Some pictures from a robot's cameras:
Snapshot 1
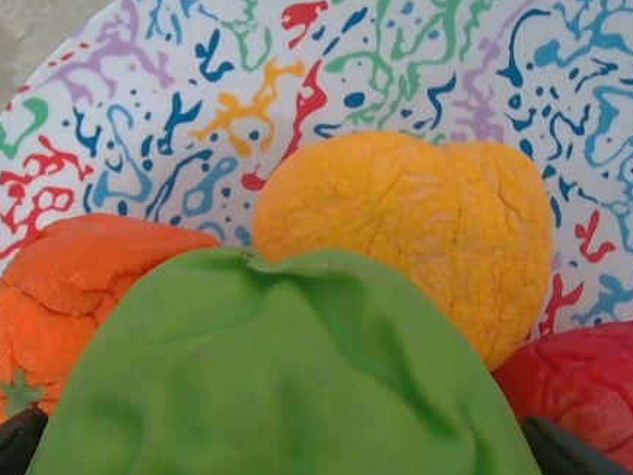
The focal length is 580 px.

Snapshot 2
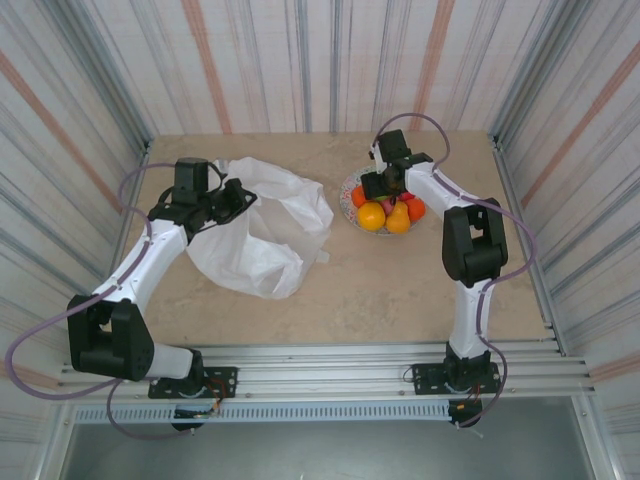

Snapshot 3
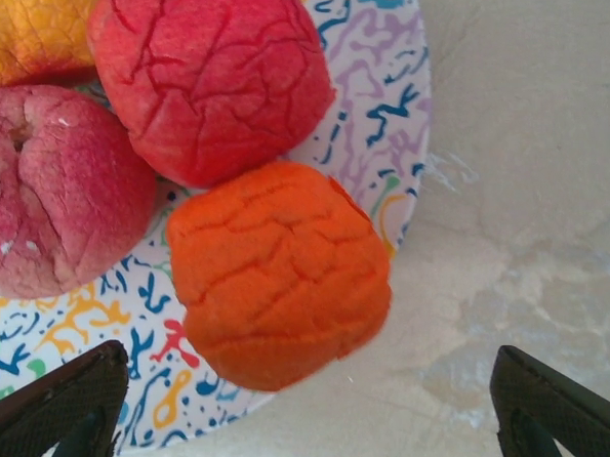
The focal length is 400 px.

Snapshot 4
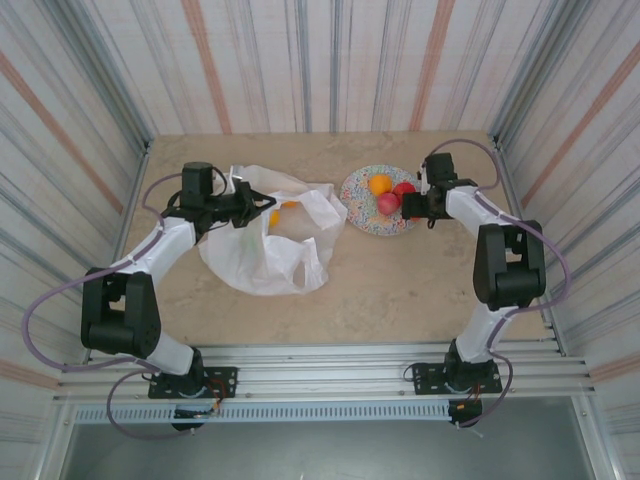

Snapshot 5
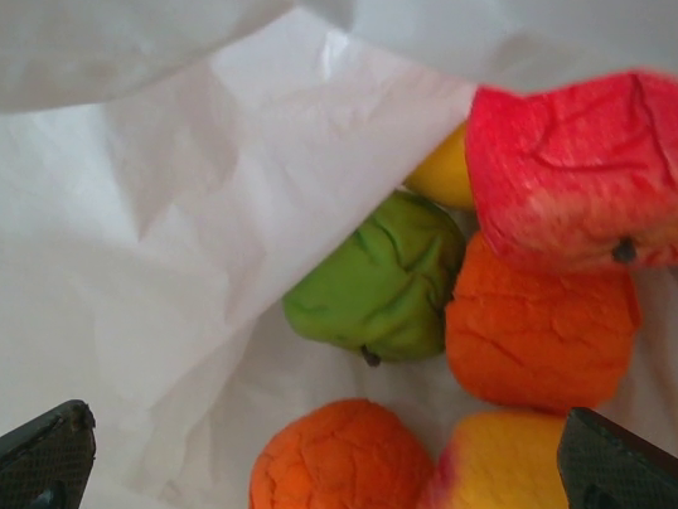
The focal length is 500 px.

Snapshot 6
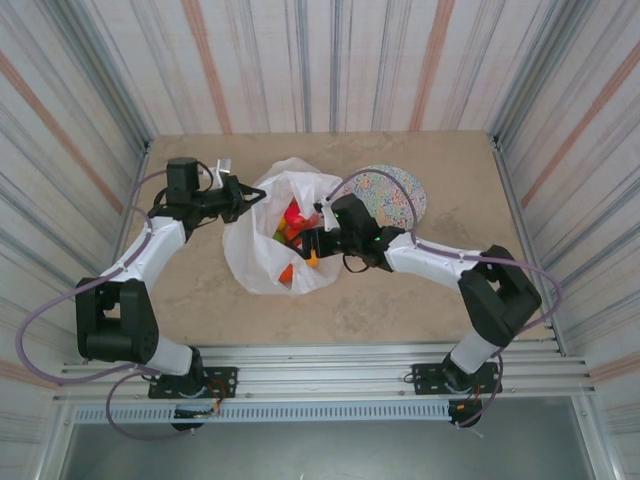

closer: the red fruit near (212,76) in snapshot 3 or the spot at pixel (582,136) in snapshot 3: The red fruit near (212,76) in snapshot 3
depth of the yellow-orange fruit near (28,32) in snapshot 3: 11 centimeters
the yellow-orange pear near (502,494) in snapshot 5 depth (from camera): 13 centimeters
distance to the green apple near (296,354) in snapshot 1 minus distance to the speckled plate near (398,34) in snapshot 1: -10 centimeters
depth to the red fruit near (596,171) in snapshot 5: 10 centimeters
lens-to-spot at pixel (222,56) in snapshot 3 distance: 9 centimeters
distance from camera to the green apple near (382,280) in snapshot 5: 17 centimeters
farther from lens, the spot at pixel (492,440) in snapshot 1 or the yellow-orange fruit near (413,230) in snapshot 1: The yellow-orange fruit near (413,230) in snapshot 1
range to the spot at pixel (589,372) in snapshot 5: 14 centimeters
